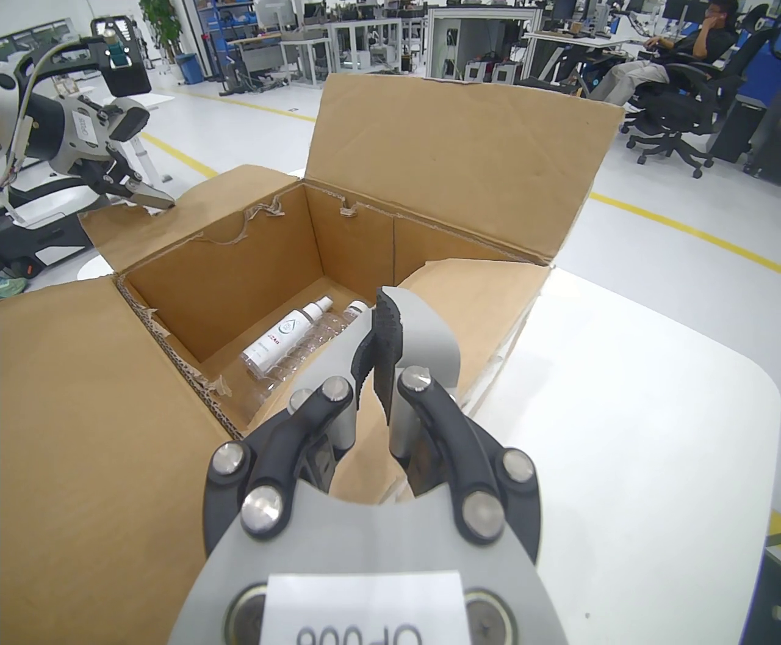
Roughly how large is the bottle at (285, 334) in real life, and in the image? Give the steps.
True span ~ 13.4 cm
Edge pixels: (248, 367), (328, 297)
Apparent span = sqrt((328 - 248)**2 + (367 - 297)**2) = 106 px
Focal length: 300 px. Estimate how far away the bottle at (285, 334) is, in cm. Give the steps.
Depth = focal length * true span / apparent span = 300 * 13.4 / 106 = 37.9 cm
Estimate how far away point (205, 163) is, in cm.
246.7
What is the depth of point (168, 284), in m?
0.303
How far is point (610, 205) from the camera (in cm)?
170.1
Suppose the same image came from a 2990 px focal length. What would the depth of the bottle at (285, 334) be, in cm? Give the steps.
Depth = focal length * true span / apparent span = 2990 * 13.4 / 106 = 378.0 cm
